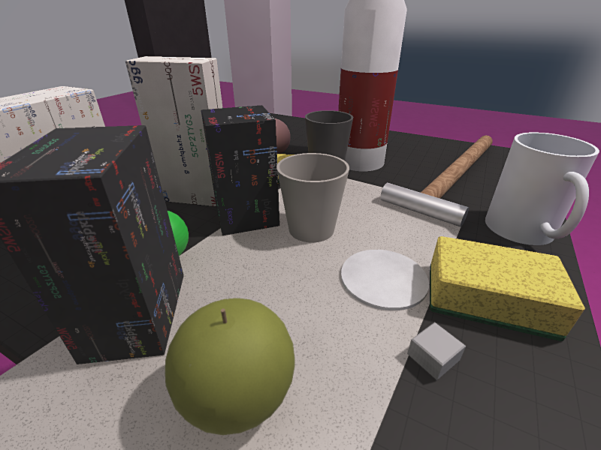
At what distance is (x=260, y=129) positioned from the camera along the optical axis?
35.1 cm

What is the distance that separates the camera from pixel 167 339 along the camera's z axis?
27.8cm

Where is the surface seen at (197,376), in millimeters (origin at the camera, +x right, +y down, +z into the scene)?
(-56, 83, 182)

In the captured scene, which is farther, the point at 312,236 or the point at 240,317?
the point at 312,236

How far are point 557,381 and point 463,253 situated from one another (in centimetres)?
11.8

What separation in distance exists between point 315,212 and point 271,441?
0.218 meters

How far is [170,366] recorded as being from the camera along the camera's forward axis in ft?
0.634

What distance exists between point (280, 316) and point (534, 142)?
36.5 centimetres

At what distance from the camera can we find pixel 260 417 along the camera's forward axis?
19.2 centimetres

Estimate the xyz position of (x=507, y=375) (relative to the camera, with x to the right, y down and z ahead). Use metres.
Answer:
(0.157, 0.115, 0.253)

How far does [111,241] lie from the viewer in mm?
204

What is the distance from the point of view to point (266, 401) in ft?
0.622

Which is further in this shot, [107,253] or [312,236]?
[312,236]

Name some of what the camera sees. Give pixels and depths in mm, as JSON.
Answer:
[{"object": "sponge", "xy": [503, 288], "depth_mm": 274}, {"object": "mug", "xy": [542, 188], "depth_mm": 357}, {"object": "box", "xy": [177, 121], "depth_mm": 407}]

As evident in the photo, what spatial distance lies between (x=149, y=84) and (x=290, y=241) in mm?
247

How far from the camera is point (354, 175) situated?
0.556 metres

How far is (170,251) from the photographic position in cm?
30.2

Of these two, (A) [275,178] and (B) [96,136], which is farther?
(A) [275,178]
